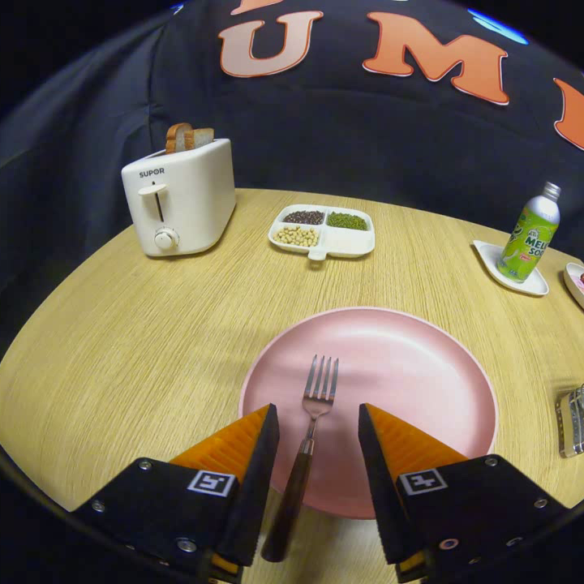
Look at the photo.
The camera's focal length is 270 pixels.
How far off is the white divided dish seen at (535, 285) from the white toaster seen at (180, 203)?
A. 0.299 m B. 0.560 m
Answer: B
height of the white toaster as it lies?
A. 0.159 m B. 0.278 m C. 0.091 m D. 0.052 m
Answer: A
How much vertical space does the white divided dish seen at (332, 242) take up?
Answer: 0.021 m
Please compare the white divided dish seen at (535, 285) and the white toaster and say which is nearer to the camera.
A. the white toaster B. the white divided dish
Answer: A
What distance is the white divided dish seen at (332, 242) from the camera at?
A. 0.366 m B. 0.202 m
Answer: A
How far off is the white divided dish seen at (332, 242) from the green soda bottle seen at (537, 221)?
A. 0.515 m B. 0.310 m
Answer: B
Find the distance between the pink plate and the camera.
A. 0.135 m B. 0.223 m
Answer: B
